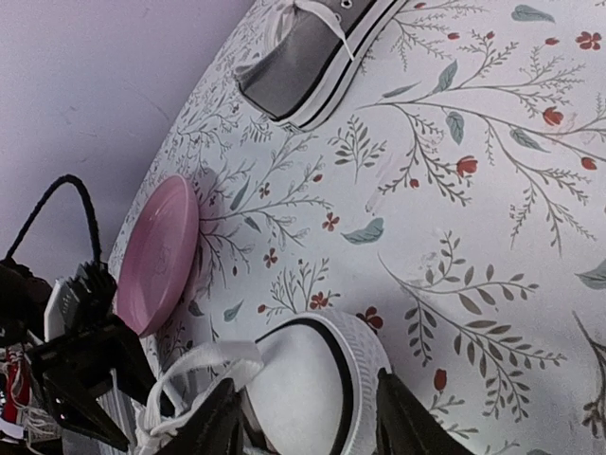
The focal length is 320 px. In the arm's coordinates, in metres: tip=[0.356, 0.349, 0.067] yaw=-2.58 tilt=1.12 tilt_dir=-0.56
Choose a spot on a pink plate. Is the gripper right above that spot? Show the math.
Pink plate: at (161, 248)
Going straight down, the gripper lands at: (347, 389)
Gap right in the picture ≈ -0.281 m
Gap up in the picture ≈ 0.157 m
Picture right, in the arm's axes = (cos(yaw), sin(yaw)) = (cos(-2.58), sin(-2.58)) = (-0.846, -0.533)
Picture up, in the arm's axes = (-sin(yaw), cos(yaw)) = (0.533, -0.846)
Move = gap right × picture right + gap up × picture up = -0.281 × (-0.846, -0.533) + 0.157 × (0.533, -0.846) = (0.321, 0.017) m
New position = tip + move = (0.356, 0.349) + (0.321, 0.017) = (0.677, 0.366) m
Length of the move = √(0.321² + 0.017²) = 0.321 m
Lined up (within 0.02 m)? 0.321 ≥ 0.02, so no
